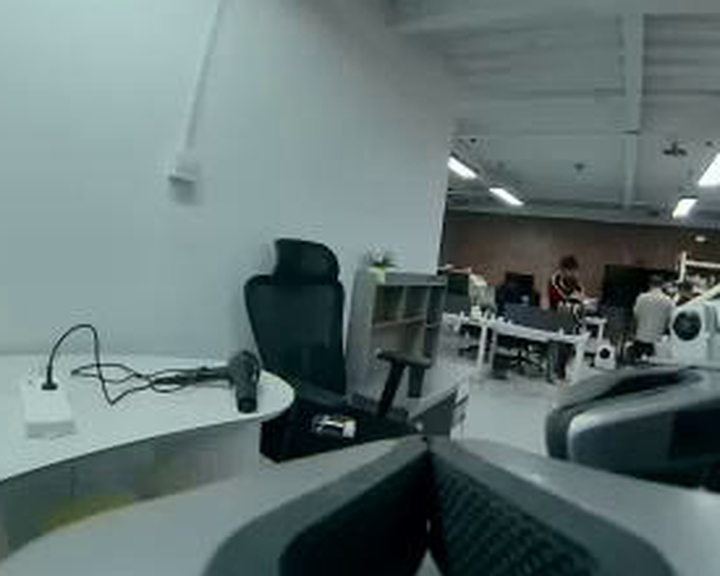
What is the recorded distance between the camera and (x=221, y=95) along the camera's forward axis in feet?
4.399

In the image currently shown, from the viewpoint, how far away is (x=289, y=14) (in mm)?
1481

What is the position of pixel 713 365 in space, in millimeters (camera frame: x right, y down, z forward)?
(181, 46, 157)

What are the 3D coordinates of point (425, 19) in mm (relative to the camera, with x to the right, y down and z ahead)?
(322, -1482, 1864)

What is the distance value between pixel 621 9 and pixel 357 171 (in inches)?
60.33

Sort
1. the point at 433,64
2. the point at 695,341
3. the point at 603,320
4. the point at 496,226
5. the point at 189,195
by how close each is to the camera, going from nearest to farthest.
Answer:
the point at 695,341, the point at 189,195, the point at 433,64, the point at 603,320, the point at 496,226

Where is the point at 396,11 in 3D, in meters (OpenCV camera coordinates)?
(0.168, -1.614, 1.980)

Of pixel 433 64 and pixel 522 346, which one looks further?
pixel 522 346

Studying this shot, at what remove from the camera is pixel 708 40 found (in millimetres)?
1475

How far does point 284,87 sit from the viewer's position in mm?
1547

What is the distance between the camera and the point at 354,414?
62.40 inches

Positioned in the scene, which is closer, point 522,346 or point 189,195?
point 189,195

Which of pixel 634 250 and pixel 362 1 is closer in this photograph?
pixel 362 1

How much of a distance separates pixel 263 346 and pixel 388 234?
1.139m

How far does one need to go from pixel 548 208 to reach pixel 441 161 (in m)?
2.738

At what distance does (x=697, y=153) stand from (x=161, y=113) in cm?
424.6

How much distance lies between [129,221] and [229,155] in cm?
44.2

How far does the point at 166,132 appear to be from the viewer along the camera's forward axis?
121.4cm

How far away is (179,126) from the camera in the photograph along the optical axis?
1246 millimetres

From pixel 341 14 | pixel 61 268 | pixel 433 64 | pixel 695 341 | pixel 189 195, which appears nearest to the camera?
pixel 695 341

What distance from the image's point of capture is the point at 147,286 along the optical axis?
1265 millimetres

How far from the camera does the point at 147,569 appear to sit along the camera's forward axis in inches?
2.27

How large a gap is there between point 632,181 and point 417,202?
305.7 centimetres
